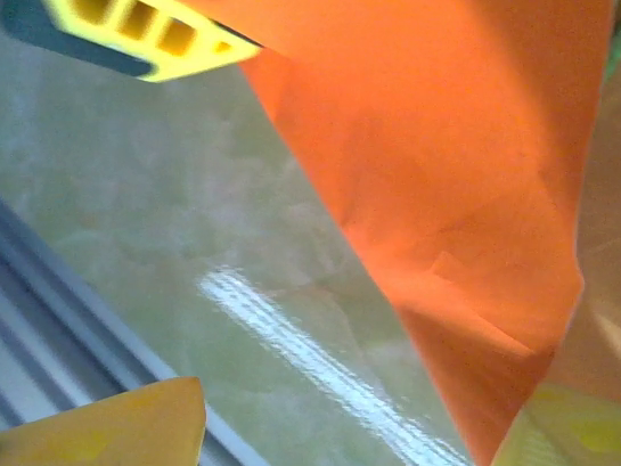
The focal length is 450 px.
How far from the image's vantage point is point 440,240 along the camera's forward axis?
15.9cm

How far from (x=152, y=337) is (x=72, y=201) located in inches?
3.45

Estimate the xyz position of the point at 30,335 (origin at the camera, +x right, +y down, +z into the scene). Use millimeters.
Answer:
(-150, 55, 244)

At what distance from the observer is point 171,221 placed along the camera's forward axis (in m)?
0.212

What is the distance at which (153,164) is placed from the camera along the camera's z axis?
21.9 centimetres

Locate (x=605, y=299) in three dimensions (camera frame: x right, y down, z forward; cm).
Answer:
(9.7, 2.2, 14.1)

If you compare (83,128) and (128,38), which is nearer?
(128,38)

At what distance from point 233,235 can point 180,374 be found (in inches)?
2.68

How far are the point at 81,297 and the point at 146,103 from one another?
0.105 metres

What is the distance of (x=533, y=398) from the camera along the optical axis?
76 mm

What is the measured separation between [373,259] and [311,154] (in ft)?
0.165

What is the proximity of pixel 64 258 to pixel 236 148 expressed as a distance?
0.114 m

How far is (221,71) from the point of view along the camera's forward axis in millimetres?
207

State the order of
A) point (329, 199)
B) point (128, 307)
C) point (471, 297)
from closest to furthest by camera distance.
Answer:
point (471, 297), point (329, 199), point (128, 307)

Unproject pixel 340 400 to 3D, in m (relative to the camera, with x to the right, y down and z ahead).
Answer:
(0.012, 0.066, 0.175)

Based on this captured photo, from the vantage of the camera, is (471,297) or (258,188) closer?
(471,297)

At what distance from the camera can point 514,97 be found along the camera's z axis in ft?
0.476

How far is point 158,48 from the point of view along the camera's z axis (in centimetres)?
12.5

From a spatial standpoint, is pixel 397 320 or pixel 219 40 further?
pixel 397 320

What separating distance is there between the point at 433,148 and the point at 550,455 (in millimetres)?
115

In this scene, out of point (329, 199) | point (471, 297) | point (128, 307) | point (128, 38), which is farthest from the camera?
point (128, 307)

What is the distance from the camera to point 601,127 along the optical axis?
0.143m

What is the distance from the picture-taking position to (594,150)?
0.470ft
